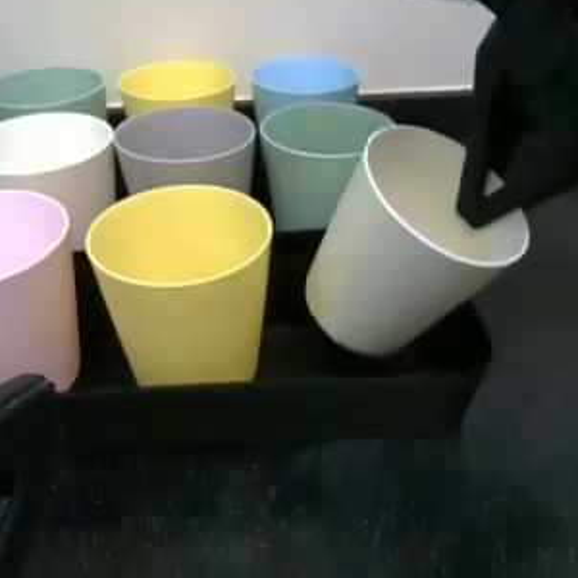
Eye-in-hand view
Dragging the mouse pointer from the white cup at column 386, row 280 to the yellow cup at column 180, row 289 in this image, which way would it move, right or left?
left
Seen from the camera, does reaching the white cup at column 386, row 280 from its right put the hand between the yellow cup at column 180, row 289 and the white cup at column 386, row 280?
no
